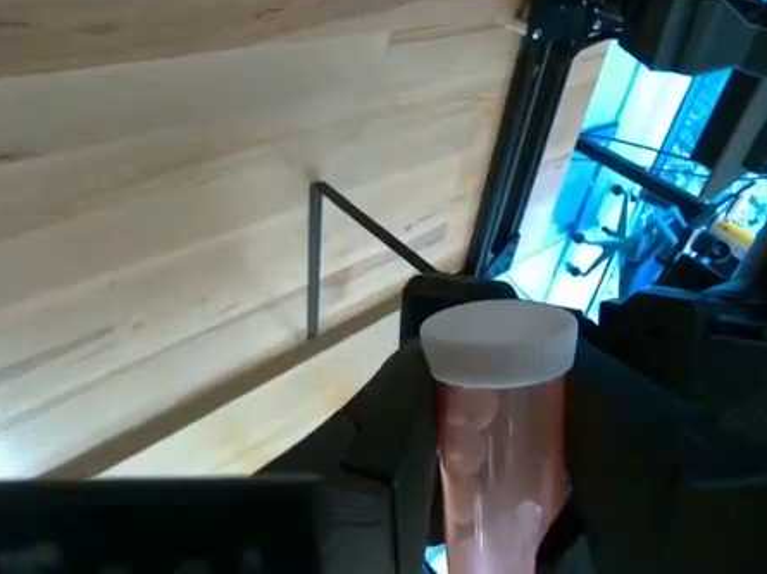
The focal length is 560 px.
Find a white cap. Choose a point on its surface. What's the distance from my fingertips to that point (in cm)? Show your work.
Where the fingertips would meet: pixel (502, 361), depth: about 10.9 cm
White cap: pixel (498, 342), depth: about 8.8 cm
Forward = object depth - fingertip depth = 8.8 - 10.9 = -2.1 cm
Right of the fingertips: about -0.2 cm
Down from the fingertips: about -0.6 cm
Distance = sqrt(forward^2 + right^2 + down^2) = sqrt((-2.1)^2 + (-0.2)^2 + (-0.6)^2) = 2.2 cm
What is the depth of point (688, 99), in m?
3.394
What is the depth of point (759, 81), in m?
0.775
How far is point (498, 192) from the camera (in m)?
0.655
